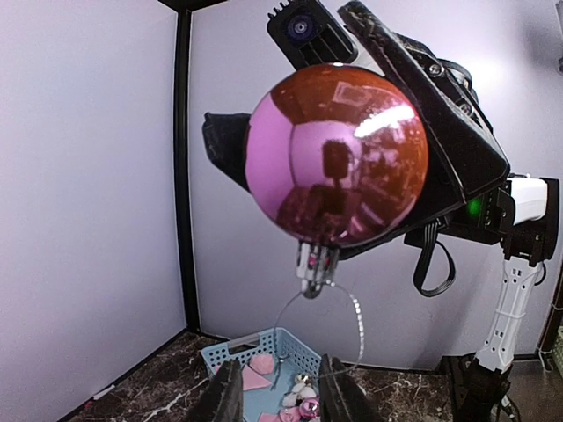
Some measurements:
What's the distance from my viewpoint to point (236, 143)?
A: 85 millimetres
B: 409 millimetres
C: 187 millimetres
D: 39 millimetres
A

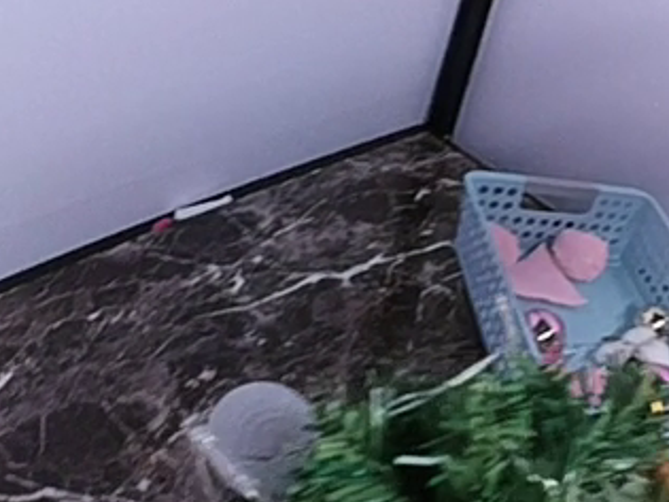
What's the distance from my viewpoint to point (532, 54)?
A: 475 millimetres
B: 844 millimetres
B

